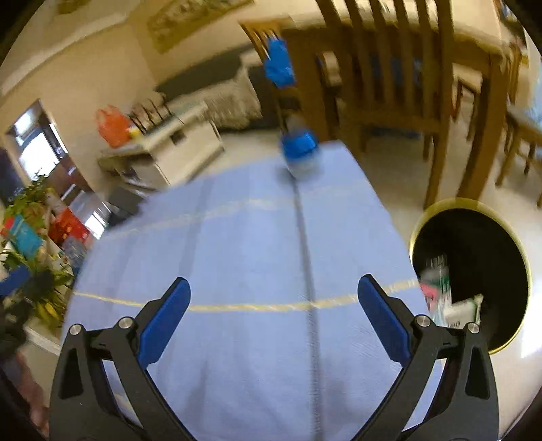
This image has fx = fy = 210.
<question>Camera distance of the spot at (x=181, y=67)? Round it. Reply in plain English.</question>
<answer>The camera is 227 centimetres from the spot at (x=181, y=67).</answer>
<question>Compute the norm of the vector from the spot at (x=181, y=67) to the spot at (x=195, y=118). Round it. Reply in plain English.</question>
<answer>It comes to 192 centimetres.</answer>
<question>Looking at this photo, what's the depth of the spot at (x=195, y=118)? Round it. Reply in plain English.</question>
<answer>Depth: 136 centimetres.</answer>
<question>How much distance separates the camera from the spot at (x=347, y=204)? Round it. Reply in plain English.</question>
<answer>That's 26 centimetres.</answer>
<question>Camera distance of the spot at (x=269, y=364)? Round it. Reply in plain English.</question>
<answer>Close to 15 centimetres.</answer>
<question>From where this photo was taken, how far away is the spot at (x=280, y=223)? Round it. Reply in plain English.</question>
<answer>Estimated at 27 centimetres.</answer>
